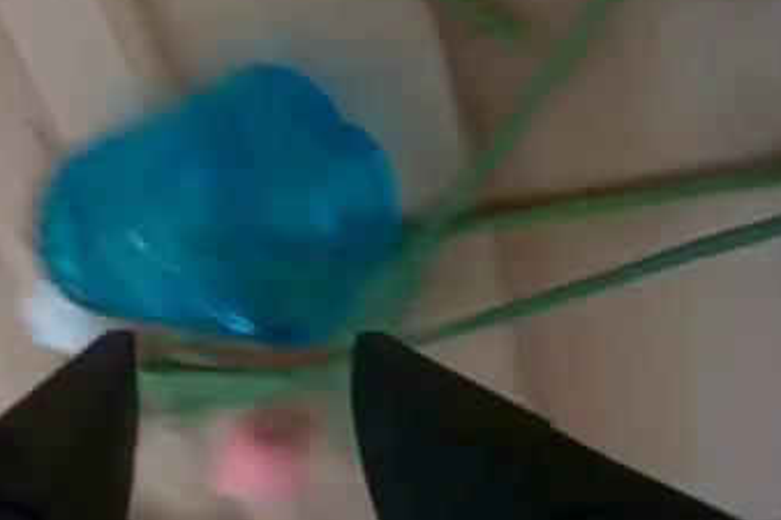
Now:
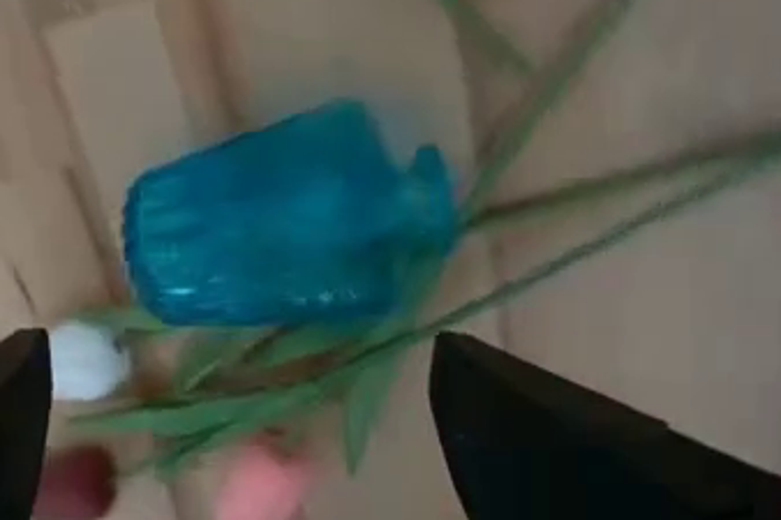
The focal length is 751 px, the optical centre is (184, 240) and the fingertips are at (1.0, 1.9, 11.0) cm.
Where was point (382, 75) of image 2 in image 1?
[337, 30]
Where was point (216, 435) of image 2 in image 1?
[214, 405]
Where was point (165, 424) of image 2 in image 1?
[166, 384]
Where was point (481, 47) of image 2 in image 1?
[456, 3]
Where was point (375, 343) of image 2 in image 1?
[339, 346]
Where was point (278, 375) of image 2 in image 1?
[258, 358]
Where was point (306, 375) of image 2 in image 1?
[277, 366]
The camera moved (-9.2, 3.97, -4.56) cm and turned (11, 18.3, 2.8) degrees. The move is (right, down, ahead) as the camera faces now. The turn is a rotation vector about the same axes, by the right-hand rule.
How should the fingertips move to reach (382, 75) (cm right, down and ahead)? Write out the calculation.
Match in image 1: (337, 30)
Lens distortion: small
With the camera's turn undone = (337, 30) rotated by (-11, -18.3, -2.8) degrees = (86, 181)
Shift in x = 86 - 382 = -296 px
Pixels from centre = 86 - 184 = -98 px
Depth = (focal length × move right - pixels from centre × move ahead) / shift = (751 × (-9.2) - (-98) × (-4.56)) / (-296) = (-6909.2 - 446.88) / (-296) = -7356.08 / (-296) = 24.9 cm
Right of the camera = (x - centre x) × depth / focal length = (382 - 184) × 24.9 / 751 = 6.6 cm
Down from the camera = (y - centre y) × depth / focal length = (75 - 240) × 24.9 / 751 = -5.5 cm
From the fingertips = (right, down, depth) - fingertips = (6.6, -5.5, 24.9) - (1.0, 1.9, 11.0) = (5.6, -7.4, 13.9) cm
Is that point where the fingertips would close? no
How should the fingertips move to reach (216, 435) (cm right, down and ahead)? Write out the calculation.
Match in image 1: (214, 405)
Lens distortion: small
With the camera's turn undone = (214, 405) rotated by (-11, -18.3, -2.8) degrees = (-25, 580)
Shift in x = -25 - 216 = -241 px
Pixels from centre = -25 - 184 = -209 px
Depth = (focal length × move right - pixels from centre × move ahead) / shift = (751 × (-9.2) - (-209) × (-4.56)) / (-241) = (-6909.2 - 953.04) / (-241) = -7862.24 / (-241) = 32.6 cm
Right of the camera = (x - centre x) × depth / focal length = (216 - 184) × 32.6 / 751 = 1.4 cm
Down from the camera = (y - centre y) × depth / focal length = (435 - 240) × 32.6 / 751 = 8.5 cm
From the fingertips = (right, down, depth) - fingertips = (1.4, 8.5, 32.6) - (1.0, 1.9, 11.0) = (0.4, 6.6, 21.6) cm
Is that point where the fingertips would close? no
